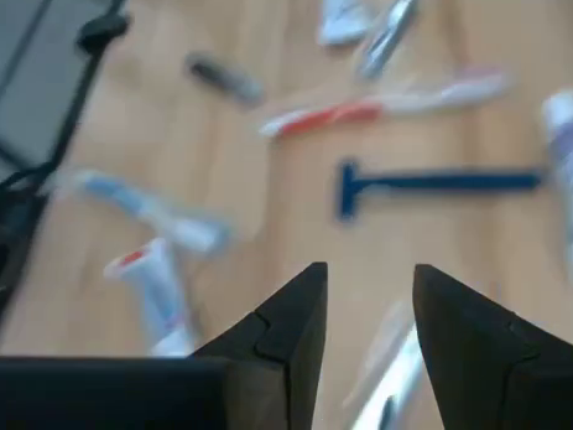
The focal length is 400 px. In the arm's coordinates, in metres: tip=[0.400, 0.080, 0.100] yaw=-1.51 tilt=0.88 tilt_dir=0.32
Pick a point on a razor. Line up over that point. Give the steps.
Razor: pixel (442, 180)
Where the gripper would land: (423, 341)
Offset right in the picture ≈ 0.020 m
Offset up in the picture ≈ 0.083 m
Picture right, in the arm's axes = (cos(yaw), sin(yaw)) = (cos(-1.51), sin(-1.51)) = (0.061, -0.998)
Picture up, in the arm's axes = (-sin(yaw), cos(yaw)) = (0.998, 0.061)
Move = offset right · picture right + offset up · picture up = 0.020 · (0.061, -0.998) + 0.083 · (0.998, 0.061) = (0.084, -0.015) m
Goal = tip + move = (0.400, 0.080) + (0.084, -0.015) = (0.484, 0.065) m
Length of the move = √(0.084² + (-0.015)²) = 0.085 m
Lined up before moving (within 0.02 m)? 0.085 ≥ 0.02, so no
